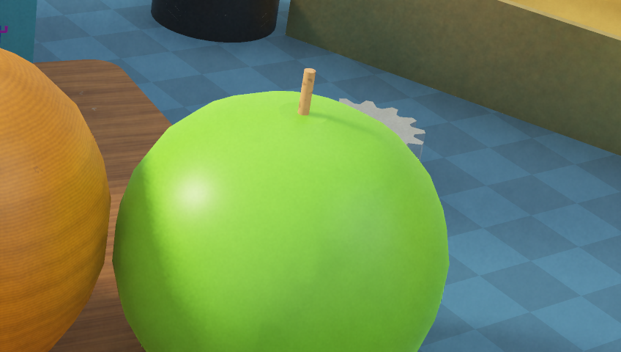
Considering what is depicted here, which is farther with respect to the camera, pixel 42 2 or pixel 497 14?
pixel 42 2

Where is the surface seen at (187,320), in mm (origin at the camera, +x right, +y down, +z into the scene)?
(-26, 30, 313)

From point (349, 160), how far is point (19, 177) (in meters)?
0.07

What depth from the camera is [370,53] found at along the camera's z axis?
21.40 inches

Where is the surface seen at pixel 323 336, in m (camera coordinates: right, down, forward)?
(0.003, 0.033, 0.310)

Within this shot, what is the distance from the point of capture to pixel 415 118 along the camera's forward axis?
510mm

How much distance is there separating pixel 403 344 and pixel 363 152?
0.139 feet

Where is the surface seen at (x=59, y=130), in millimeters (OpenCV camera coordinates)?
(-52, -10, 313)

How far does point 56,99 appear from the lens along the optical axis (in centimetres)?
31.9

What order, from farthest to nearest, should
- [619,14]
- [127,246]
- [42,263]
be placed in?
[619,14], [127,246], [42,263]

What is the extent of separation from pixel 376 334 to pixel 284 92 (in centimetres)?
6.1

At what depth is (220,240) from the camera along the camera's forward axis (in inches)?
12.09

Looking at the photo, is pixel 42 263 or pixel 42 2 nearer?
pixel 42 263

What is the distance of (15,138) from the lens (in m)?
0.30

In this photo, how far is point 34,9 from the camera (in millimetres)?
416

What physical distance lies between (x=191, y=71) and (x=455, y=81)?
0.09m

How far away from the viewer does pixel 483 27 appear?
517 millimetres

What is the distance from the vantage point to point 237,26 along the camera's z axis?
0.54m

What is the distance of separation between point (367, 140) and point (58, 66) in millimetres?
204

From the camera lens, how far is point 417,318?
324mm

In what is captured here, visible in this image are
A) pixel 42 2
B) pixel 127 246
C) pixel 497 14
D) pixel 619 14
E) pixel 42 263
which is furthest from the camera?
pixel 619 14

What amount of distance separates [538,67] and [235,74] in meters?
0.10

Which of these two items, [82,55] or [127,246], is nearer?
[127,246]
